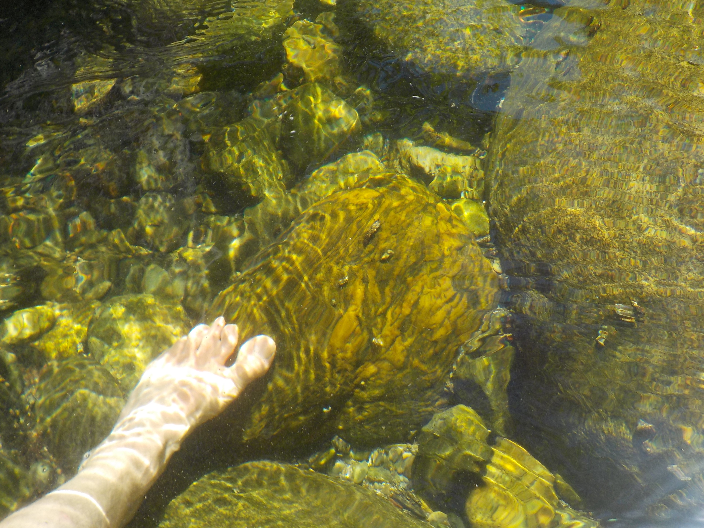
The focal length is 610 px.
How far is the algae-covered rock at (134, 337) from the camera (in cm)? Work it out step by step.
Endpoints: (103, 367), (171, 299)
Physical size: about 13.8 cm
Size in pixels = sqrt((171 - 103)^2 + (367 - 299)^2) = 96 px
Depth = focal length * physical size / size in pixels = 610 * 13.8 / 96 = 87.7 cm
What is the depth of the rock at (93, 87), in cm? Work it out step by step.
Endpoints: (83, 54), (83, 113)
Physical size: about 12.5 cm
Size in pixels = 113 - 54 = 59 px
Depth = focal length * physical size / size in pixels = 610 * 12.5 / 59 = 129.2 cm
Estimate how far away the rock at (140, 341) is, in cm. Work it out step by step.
Endpoints: (106, 369), (175, 301)
Physical size: about 13.9 cm
Size in pixels = sqrt((175 - 106)^2 + (369 - 301)^2) = 97 px
Depth = focal length * physical size / size in pixels = 610 * 13.9 / 97 = 87.4 cm
